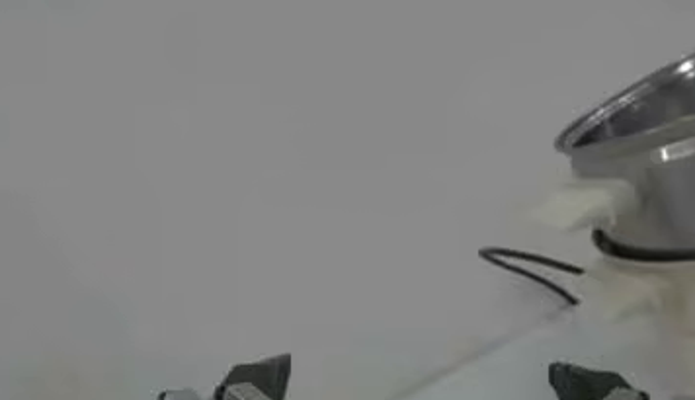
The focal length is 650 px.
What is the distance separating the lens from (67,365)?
2.148 feet

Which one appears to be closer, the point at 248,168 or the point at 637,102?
the point at 637,102

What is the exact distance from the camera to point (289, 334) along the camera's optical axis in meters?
0.682

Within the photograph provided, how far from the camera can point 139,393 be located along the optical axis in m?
0.666

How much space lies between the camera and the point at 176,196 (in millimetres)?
661

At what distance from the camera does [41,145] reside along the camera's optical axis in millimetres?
642

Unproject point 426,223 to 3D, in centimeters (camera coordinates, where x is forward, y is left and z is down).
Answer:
(69.3, -8.6, 2.6)

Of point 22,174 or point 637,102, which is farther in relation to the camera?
point 22,174

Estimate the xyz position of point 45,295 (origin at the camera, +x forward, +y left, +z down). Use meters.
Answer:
(0.649, 0.297, 0.095)

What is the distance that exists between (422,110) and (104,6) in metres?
0.331

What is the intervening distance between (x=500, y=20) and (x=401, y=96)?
0.137 meters

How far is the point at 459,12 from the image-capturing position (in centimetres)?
68.5

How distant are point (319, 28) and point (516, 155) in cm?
25.0

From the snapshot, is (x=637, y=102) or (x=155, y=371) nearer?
(x=637, y=102)

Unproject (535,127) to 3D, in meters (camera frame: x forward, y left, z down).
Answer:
(0.701, -0.208, -0.079)

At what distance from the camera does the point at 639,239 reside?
351mm

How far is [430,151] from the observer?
69.0 centimetres

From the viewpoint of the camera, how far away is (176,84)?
65.5 cm

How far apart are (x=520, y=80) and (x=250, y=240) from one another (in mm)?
336

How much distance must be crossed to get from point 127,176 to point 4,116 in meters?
0.125

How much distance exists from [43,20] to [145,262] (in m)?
0.251
